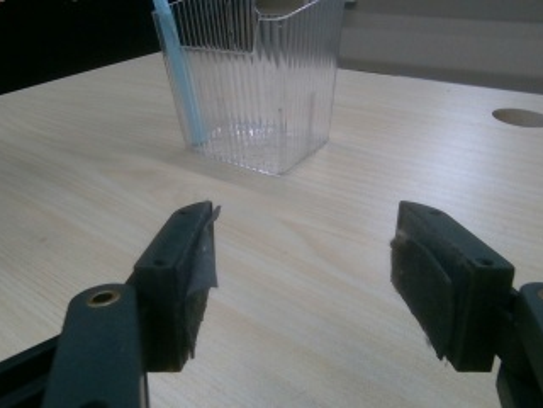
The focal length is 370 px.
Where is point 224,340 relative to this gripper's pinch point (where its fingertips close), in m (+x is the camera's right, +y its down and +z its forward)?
(-0.028, 0.052, 0.044)

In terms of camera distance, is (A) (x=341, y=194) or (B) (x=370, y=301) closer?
(B) (x=370, y=301)

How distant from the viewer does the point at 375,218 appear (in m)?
0.215

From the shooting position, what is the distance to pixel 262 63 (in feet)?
0.722

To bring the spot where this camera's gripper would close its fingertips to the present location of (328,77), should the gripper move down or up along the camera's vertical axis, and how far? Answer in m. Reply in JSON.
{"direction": "up", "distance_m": 0.096}

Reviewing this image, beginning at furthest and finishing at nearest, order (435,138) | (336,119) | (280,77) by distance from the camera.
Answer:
1. (336,119)
2. (435,138)
3. (280,77)

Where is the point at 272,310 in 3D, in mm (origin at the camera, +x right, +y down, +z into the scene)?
(0, 48, 168)

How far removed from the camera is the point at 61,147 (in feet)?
1.015

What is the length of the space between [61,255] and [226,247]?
0.300ft

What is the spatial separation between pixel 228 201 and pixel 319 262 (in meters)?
0.077

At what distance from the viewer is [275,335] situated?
0.516ft

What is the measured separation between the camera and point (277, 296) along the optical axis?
6.86 inches

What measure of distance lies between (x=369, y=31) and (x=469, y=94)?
110.4cm

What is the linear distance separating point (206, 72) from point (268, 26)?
0.066 metres

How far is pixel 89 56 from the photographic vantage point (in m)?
0.668

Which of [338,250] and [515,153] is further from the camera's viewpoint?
[515,153]

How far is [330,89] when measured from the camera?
10.55 inches

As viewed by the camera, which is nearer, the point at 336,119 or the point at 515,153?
the point at 515,153

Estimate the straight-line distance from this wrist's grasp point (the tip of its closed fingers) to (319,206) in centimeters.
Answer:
11.7

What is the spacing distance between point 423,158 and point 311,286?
14.7cm

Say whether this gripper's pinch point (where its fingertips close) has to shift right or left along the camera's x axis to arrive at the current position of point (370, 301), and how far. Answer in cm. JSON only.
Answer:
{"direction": "right", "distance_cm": 3.7}

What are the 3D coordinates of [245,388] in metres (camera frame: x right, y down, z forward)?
(-0.010, 0.070, 0.140)

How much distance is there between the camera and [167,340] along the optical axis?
71 millimetres

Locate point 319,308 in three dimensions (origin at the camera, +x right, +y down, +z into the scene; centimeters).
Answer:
(2.2, 4.7, 16.7)

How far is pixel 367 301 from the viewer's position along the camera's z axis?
6.64 inches

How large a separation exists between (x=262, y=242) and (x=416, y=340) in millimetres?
91

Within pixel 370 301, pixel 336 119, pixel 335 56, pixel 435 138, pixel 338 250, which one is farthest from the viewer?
pixel 336 119
